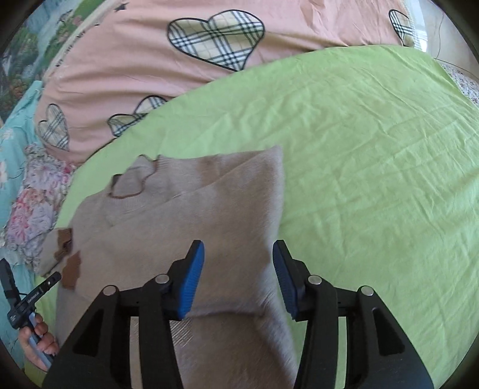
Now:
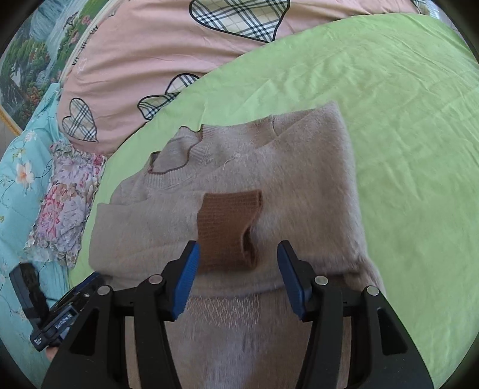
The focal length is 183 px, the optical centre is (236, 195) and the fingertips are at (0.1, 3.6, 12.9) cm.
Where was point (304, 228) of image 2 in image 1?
[227, 270]
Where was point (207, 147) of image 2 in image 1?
[159, 180]
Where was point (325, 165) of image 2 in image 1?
[254, 213]
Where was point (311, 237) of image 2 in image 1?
[230, 279]
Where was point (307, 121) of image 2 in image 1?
[246, 167]
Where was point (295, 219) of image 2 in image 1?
[221, 260]
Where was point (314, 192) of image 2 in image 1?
[241, 237]
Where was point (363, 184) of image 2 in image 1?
[289, 234]
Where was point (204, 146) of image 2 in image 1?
[156, 178]
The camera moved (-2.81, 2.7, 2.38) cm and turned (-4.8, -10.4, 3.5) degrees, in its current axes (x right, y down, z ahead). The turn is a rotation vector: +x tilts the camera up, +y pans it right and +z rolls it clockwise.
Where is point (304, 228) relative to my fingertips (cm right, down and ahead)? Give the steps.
Match in image 1: (227, 270)
Lens distortion: too large to triangulate
Depth by eye ≈ 12.3 cm
Right of the camera ≈ 4.9 cm
Down from the camera ≈ 2.4 cm
Offset = (right, down, depth) - fingertips = (4.9, 2.4, 12.3) - (0.1, 3.6, 12.9) = (4.8, -1.2, -0.6) cm
Would closing now pinch that exact spot? maybe
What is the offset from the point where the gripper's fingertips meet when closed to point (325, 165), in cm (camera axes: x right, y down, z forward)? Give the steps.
Match in image 1: (254, 213)
Lens distortion: too large to triangulate
Depth by eye ≈ 13.5 cm
Right of the camera ≈ 7.2 cm
Down from the camera ≈ -2.5 cm
Offset = (right, down, depth) - fingertips = (7.2, -2.5, 13.5) - (0.1, 3.6, 12.9) = (7.1, -6.1, 0.6) cm
Would closing now pinch that exact spot? no
